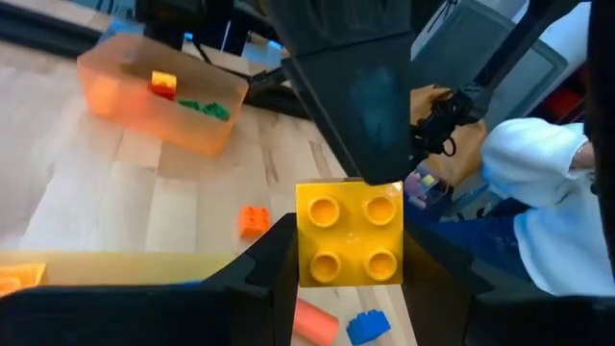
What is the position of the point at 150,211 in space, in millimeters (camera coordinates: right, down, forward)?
(-171, 38, 331)

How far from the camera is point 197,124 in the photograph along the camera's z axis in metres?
0.39

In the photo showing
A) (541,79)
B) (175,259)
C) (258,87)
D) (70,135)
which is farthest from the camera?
(541,79)

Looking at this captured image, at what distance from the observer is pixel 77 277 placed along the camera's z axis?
221 mm

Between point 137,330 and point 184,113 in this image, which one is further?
point 184,113

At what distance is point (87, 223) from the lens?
0.29 m

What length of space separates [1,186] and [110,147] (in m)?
0.10

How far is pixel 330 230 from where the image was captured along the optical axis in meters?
0.09

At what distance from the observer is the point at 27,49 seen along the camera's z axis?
0.42 meters

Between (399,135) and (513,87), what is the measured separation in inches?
54.84

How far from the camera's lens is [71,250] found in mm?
271

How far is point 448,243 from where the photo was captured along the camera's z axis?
0.266 ft

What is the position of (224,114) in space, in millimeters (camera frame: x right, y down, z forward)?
(-128, -92, 465)

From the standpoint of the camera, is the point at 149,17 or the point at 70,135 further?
the point at 149,17

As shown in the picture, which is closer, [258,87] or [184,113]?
[184,113]

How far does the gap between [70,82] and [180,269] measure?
0.33 metres

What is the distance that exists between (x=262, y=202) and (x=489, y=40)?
1218 mm

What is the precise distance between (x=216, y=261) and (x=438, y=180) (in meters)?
1.06

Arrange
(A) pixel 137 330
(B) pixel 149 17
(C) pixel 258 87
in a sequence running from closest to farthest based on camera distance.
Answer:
(A) pixel 137 330 → (B) pixel 149 17 → (C) pixel 258 87

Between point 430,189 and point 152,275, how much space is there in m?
1.05

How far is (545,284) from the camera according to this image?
508 mm

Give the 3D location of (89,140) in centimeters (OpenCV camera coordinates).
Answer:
(-25.7, -4.1, 35.9)

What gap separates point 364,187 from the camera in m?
0.09
